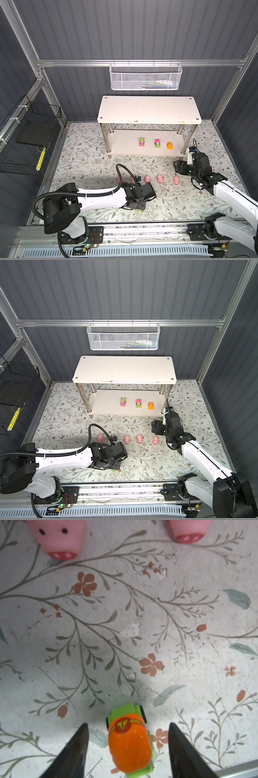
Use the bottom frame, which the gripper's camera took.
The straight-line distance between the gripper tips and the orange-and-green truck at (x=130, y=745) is 0.009 metres.
